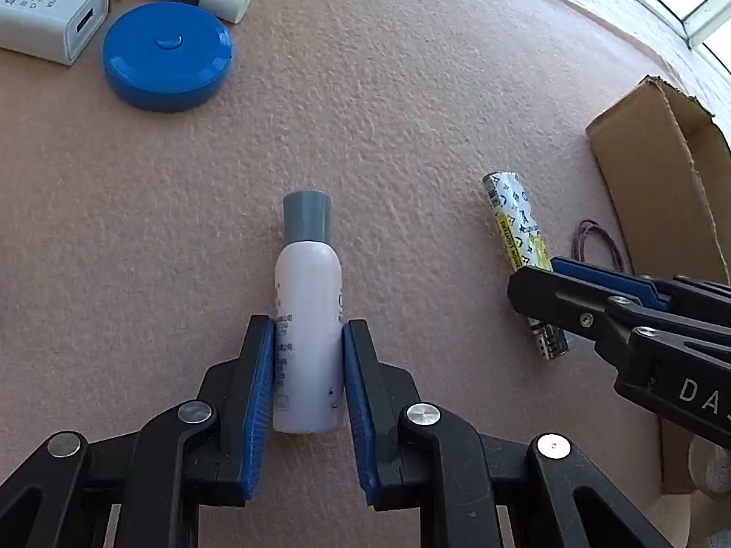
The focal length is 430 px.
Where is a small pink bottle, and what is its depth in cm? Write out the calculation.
Location: (309, 270)
Edge pixels: (275, 311), (342, 312)
Apparent size = √((342 − 275)² + (312 − 311)²) = 67 px
Actual size ≈ 1.8 cm
Distance from the camera = focal length × actual size / apparent size = 430 × 1.8 / 67 = 11.6 cm
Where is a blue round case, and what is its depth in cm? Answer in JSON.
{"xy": [168, 55], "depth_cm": 14.3}
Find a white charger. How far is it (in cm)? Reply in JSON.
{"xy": [42, 10], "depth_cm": 12.2}
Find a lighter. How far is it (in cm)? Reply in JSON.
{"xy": [513, 221], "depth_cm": 16.5}
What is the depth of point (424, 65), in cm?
20.7
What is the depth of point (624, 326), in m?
0.10
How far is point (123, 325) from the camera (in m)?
0.12
